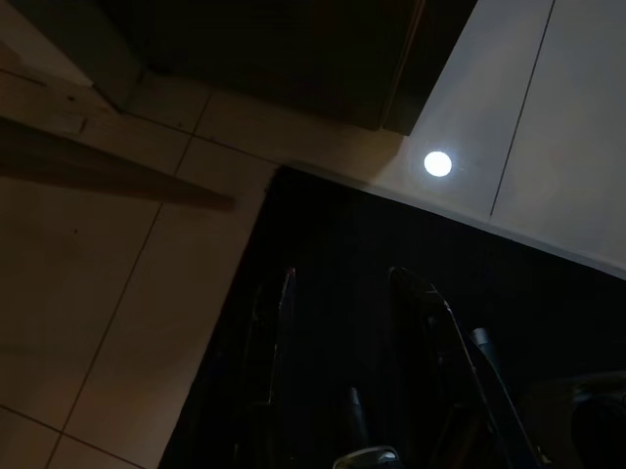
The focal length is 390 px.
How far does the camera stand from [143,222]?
763mm

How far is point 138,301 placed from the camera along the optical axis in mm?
736

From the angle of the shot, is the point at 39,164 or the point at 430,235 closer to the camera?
the point at 39,164

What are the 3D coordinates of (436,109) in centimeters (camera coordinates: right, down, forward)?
(24.3, -24.7, 76.6)

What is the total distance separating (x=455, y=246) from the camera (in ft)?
2.340

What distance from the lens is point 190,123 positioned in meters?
0.805

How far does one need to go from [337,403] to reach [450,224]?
1.228 feet

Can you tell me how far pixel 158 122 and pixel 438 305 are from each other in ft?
2.756

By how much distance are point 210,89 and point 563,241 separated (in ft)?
2.470

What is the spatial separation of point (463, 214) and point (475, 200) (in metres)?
0.037

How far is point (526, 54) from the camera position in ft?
2.593

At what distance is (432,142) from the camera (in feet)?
2.472

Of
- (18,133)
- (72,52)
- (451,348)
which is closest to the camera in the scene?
(451,348)

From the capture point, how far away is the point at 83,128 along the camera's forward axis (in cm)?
81.1

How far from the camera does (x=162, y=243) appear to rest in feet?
2.464

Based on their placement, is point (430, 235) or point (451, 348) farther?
point (430, 235)

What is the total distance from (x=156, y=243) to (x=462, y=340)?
0.751 metres

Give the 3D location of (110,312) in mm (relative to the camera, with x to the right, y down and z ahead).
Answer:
(-384, 145, 738)

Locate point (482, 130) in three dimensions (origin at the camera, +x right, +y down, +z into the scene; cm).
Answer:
(32.9, -20.4, 75.6)

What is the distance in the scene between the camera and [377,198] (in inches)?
29.00

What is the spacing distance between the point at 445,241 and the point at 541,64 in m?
0.426

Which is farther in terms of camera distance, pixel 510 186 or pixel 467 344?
pixel 510 186

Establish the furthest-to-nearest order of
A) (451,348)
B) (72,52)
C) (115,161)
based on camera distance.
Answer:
1. (72,52)
2. (115,161)
3. (451,348)
